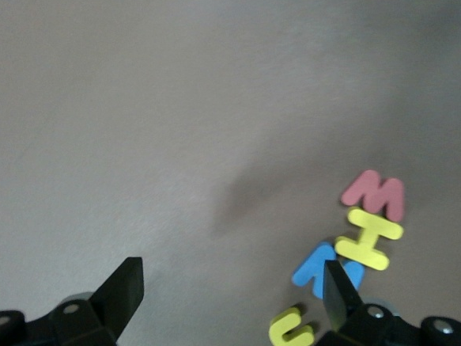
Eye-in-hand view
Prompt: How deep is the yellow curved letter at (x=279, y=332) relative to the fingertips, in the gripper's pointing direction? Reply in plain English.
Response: 22 mm or so.

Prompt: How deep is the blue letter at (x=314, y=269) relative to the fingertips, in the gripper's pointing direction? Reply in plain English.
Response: 20 mm or so.

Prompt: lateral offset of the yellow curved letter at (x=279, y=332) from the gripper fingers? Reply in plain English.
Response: Close to 27 mm right.

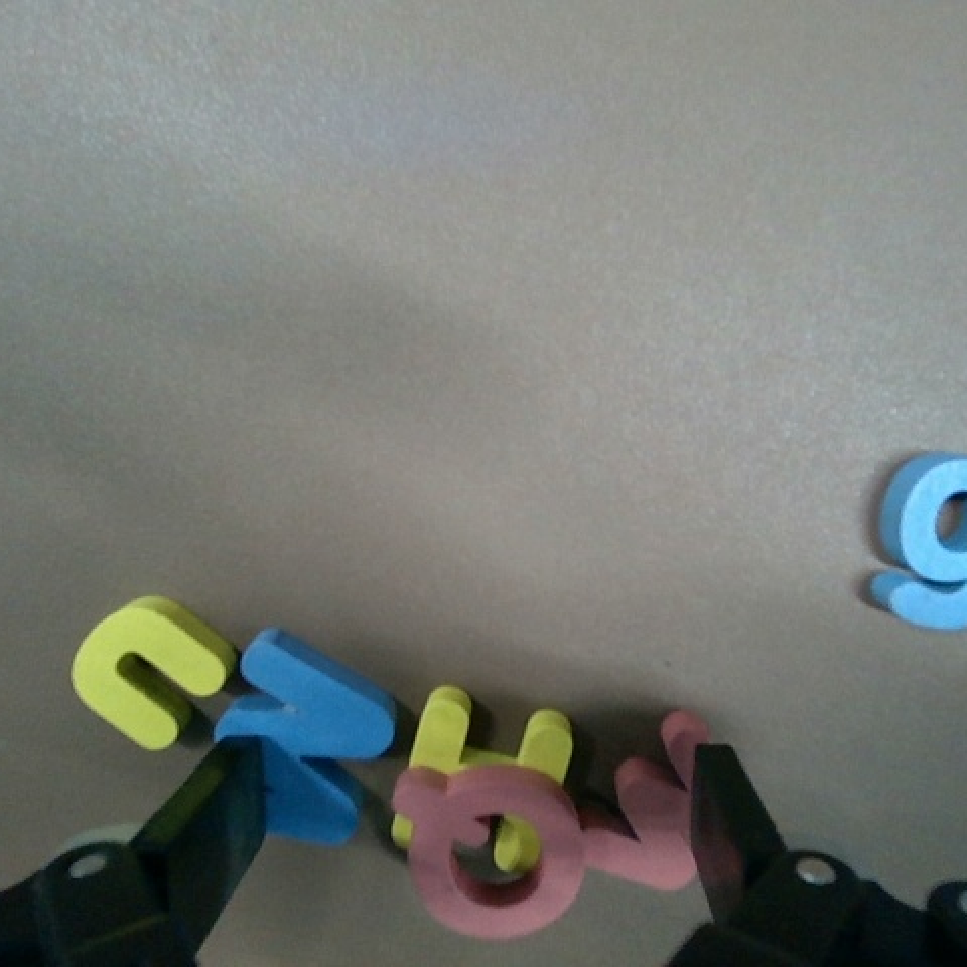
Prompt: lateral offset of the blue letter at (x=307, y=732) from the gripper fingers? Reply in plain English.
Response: Close to 31 mm left.

